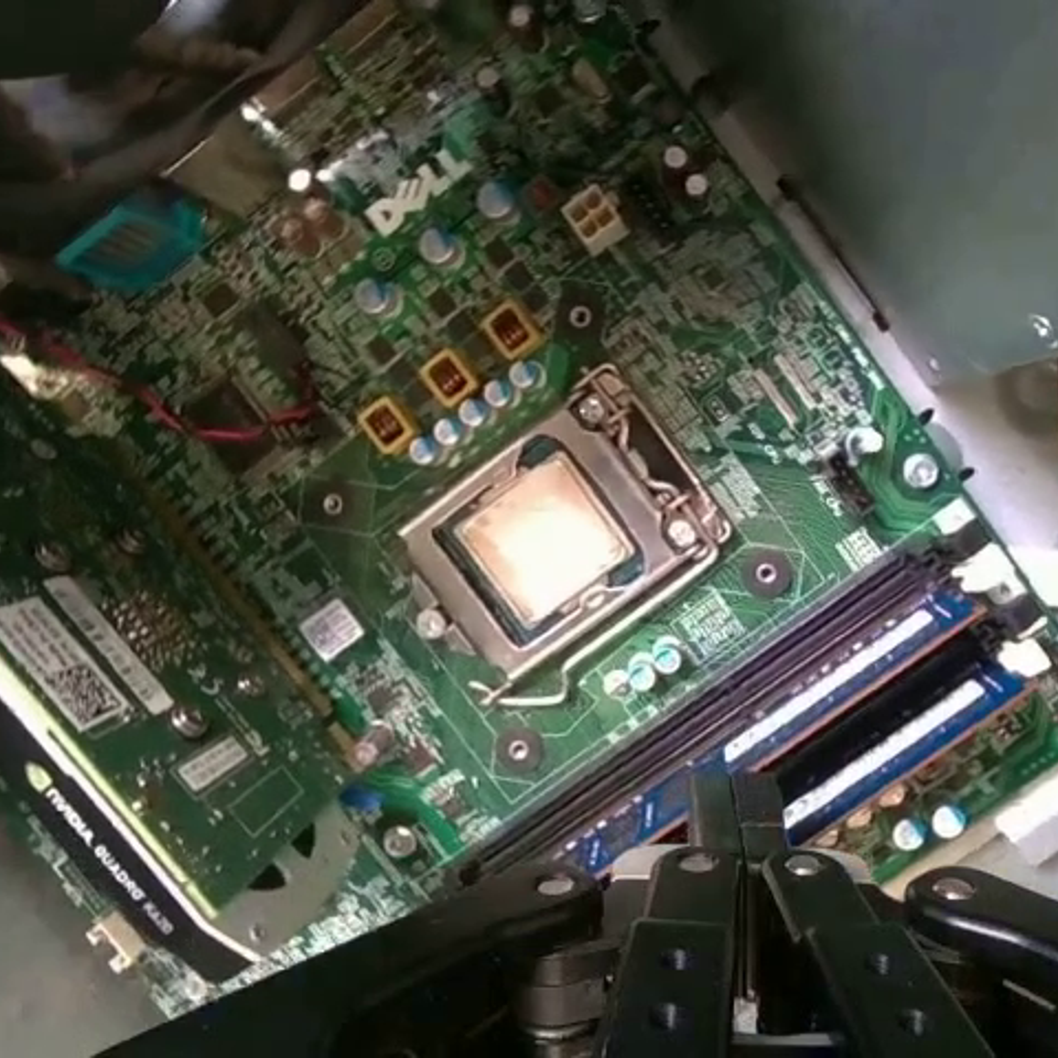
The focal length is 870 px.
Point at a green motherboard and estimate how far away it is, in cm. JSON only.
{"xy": [682, 355], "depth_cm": 20.5}
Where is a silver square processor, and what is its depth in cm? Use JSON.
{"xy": [538, 541], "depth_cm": 20.6}
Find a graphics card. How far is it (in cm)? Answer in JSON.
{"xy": [89, 684], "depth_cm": 15.4}
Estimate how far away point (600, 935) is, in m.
0.109
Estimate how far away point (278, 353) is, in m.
0.203
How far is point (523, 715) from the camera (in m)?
0.215
